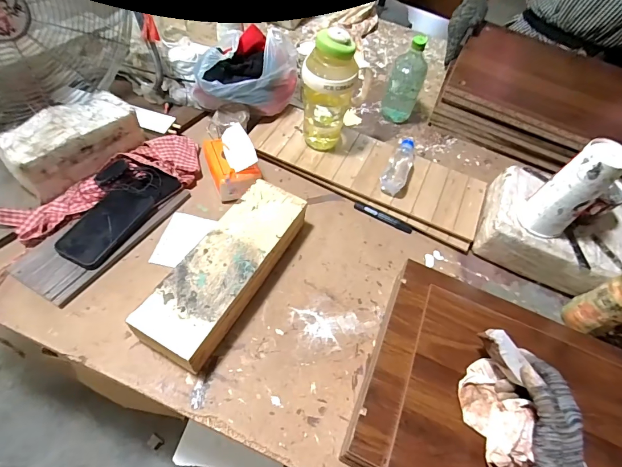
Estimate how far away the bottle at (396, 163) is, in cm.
76.7
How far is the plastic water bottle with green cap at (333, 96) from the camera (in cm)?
71.9
